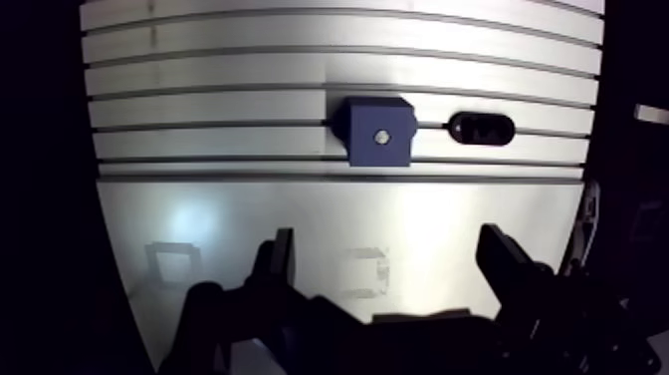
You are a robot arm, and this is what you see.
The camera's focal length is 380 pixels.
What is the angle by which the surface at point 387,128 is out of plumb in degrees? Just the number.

85

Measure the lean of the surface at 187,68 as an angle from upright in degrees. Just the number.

90

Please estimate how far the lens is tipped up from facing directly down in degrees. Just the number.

21

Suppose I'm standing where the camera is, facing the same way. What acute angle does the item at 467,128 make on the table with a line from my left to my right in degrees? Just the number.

0

